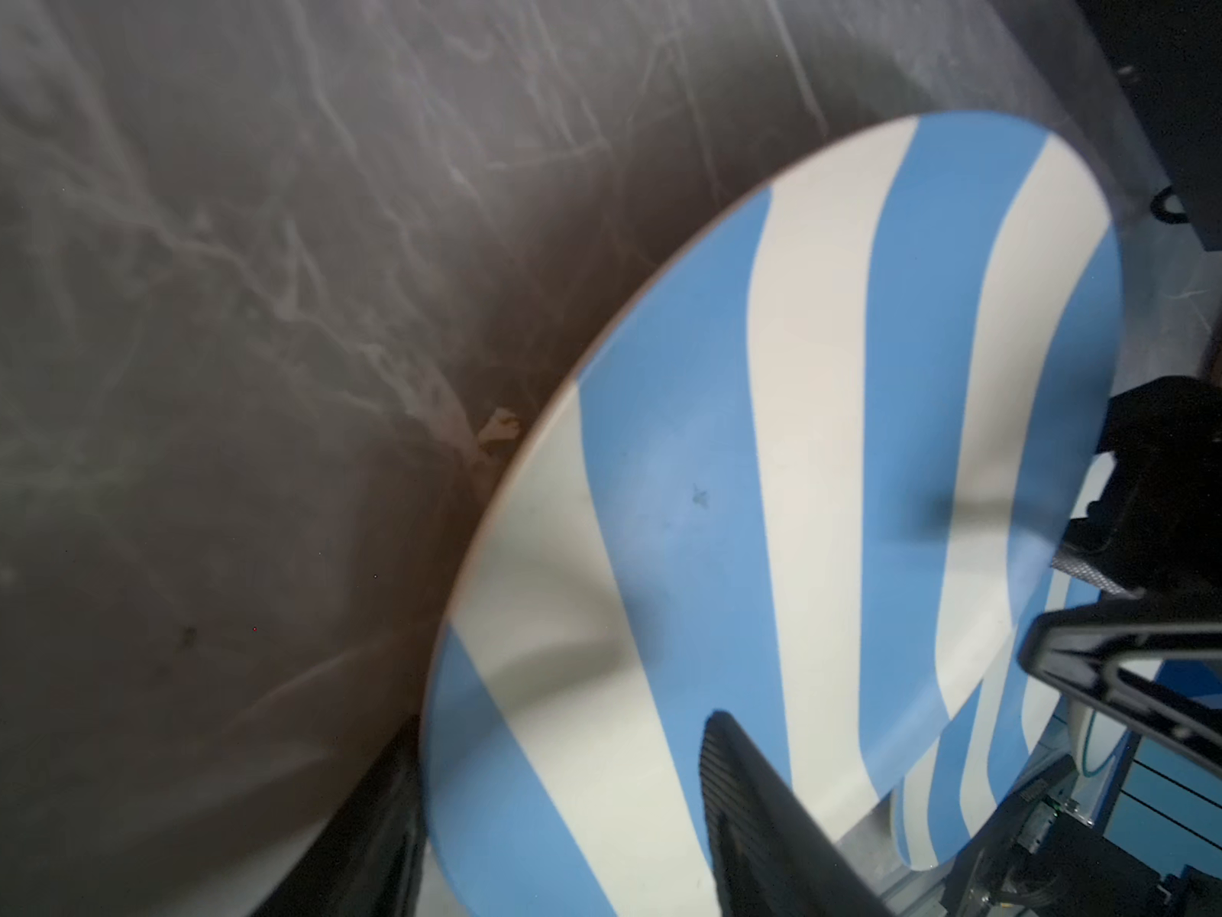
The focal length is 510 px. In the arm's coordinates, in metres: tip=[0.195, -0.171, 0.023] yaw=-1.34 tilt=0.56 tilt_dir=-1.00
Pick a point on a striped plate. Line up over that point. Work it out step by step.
Striped plate: at (774, 523)
Spot straight below the gripper: (572, 741)
Offset right in the image ≈ 0.046 m
Offset up in the image ≈ 0.032 m
Image right, in the arm's axes = (cos(yaw), sin(yaw)) = (cos(-1.34), sin(-1.34)) = (0.229, -0.973)
Image up, in the arm's axes = (-sin(yaw), cos(yaw)) = (0.973, 0.229)
Move = offset right × image right + offset up × image up = 0.046 × (0.229, -0.973) + 0.032 × (0.973, 0.229) = (0.042, -0.037) m
Goal = tip + move = (0.195, -0.171) + (0.042, -0.037) = (0.237, -0.208) m
Length of the move = √(0.042² + (-0.037)²) = 0.056 m
Already lined up (within 0.02 m)? 0.056 ≥ 0.02, so no
